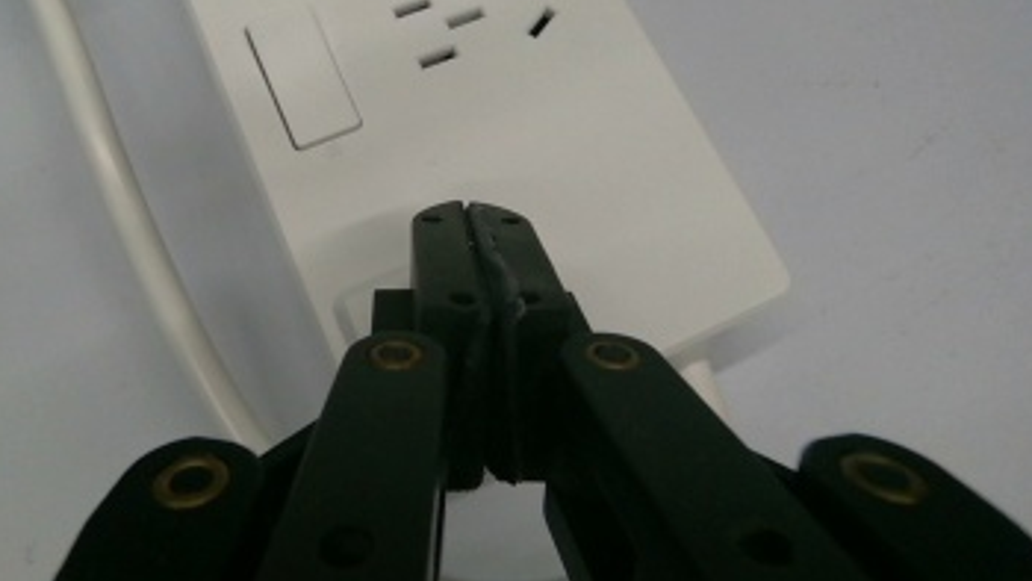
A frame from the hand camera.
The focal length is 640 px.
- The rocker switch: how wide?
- 1.4 centimeters.
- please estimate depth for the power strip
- 12.6 centimeters.
